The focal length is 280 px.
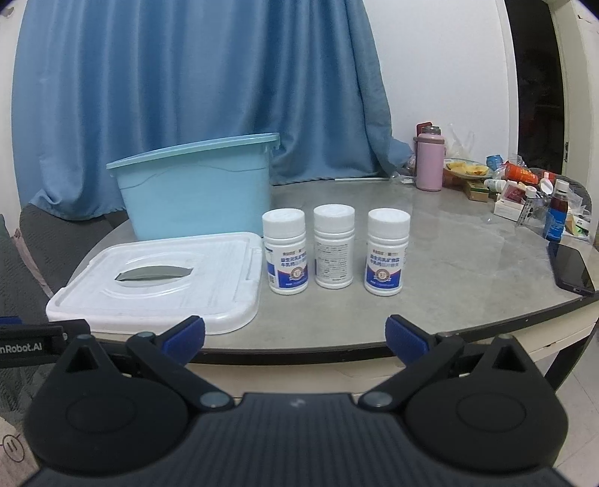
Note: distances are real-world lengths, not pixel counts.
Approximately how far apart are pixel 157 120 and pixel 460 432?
3.578 ft

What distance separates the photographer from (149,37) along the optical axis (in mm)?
650

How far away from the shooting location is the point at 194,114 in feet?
2.631

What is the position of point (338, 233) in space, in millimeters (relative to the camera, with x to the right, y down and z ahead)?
(43, -26, 308)

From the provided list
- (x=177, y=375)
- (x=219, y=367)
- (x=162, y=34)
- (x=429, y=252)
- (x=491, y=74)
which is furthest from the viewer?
(x=491, y=74)

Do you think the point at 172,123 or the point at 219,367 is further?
the point at 172,123

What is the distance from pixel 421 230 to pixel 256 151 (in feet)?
1.065

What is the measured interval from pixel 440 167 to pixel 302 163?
0.448m

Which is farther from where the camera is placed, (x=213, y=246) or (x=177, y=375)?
(x=213, y=246)

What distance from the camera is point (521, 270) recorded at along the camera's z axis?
1.106ft

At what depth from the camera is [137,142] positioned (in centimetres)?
80.8

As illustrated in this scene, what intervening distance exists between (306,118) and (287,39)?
0.948 feet

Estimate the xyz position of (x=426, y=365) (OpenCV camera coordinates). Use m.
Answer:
(0.036, 0.031, 0.070)

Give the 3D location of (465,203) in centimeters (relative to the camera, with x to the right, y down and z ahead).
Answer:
(43.7, -14.0, 64.4)

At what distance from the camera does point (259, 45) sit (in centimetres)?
68.3

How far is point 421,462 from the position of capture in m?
0.037

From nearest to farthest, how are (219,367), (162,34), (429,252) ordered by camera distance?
1. (219,367)
2. (429,252)
3. (162,34)

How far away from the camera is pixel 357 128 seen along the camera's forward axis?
2.814 ft

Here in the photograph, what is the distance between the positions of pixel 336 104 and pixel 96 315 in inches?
34.78

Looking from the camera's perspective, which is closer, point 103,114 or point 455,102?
point 103,114

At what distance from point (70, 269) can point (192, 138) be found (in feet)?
2.050

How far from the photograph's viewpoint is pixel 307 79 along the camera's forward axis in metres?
0.774

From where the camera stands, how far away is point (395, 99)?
0.875m
